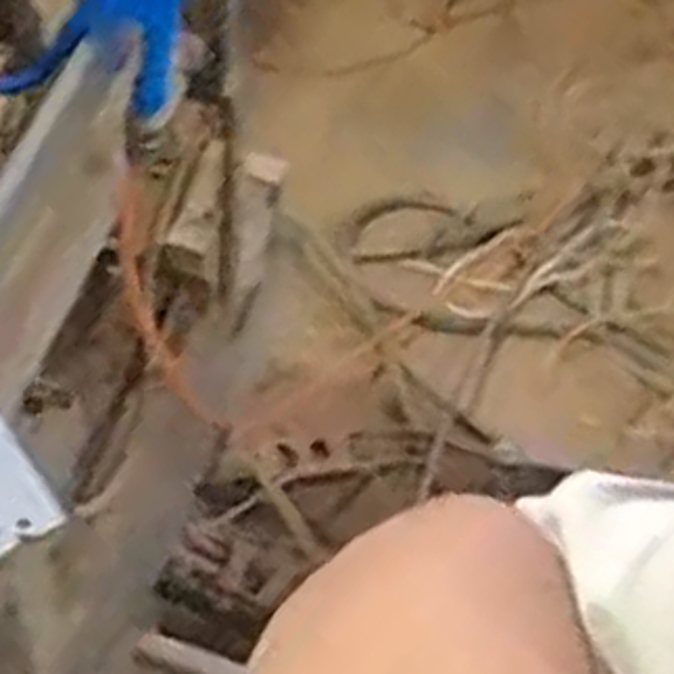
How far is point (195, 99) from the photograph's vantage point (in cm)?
107.6

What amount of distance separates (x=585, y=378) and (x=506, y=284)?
0.557 feet

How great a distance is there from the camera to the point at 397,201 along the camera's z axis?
70.94 inches

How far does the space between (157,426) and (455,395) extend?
43.0cm

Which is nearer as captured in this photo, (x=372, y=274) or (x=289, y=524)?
(x=289, y=524)

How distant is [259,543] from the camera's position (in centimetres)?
152.5

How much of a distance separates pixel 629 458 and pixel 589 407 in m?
0.07

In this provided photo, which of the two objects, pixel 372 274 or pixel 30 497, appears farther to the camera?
pixel 372 274

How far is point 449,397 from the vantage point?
1751mm

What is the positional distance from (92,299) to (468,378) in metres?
0.71

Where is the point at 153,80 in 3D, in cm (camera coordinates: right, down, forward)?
(-11.1, -15.5, 84.1)

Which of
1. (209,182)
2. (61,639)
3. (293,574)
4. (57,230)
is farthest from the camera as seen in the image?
(293,574)

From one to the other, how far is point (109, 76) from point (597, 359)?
1.02m

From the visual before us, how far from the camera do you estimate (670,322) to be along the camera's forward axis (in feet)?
5.89

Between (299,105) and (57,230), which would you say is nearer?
(57,230)

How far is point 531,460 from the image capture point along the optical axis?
5.417 ft

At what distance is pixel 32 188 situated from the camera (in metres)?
0.87

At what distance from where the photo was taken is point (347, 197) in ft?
5.86

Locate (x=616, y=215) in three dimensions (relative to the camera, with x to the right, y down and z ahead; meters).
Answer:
(0.348, -0.153, 1.798)

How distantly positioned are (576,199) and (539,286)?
0.12m

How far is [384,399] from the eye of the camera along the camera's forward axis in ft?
5.71

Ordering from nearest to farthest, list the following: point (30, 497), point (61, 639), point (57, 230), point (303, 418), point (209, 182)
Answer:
point (30, 497), point (57, 230), point (61, 639), point (209, 182), point (303, 418)

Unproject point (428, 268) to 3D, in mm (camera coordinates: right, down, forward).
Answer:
(117, -89, 1822)
